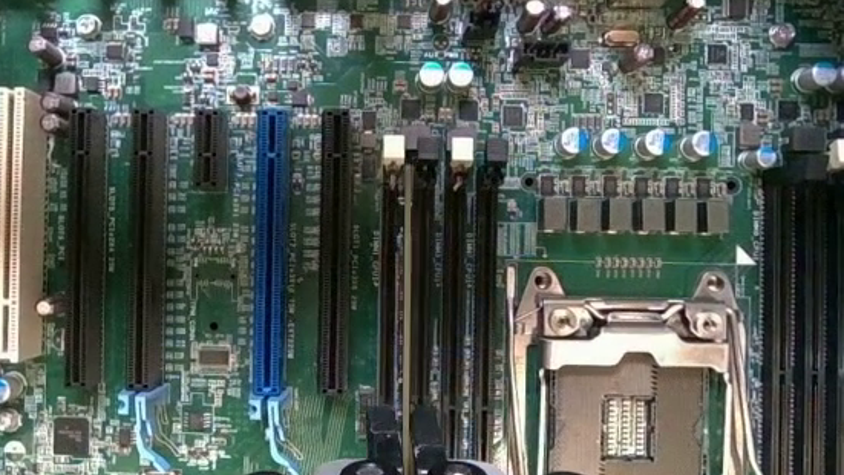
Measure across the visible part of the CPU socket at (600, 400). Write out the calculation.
True size ≈ 7.7 cm
Opposite edges: (509, 399), (747, 404)
Size in pixels = √((747 - 509)² + (404 - 399)²) = 238 px
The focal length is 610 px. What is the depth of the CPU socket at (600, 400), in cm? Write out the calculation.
Depth = focal length · true size / size in pixels = 610 · 7.7 / 238 = 19.7 cm
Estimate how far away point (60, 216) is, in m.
0.199
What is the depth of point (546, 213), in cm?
19.2
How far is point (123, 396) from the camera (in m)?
0.182
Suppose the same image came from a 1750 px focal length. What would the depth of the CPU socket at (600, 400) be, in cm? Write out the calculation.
Depth = focal length · true size / size in pixels = 1750 · 7.7 / 238 = 56.6 cm
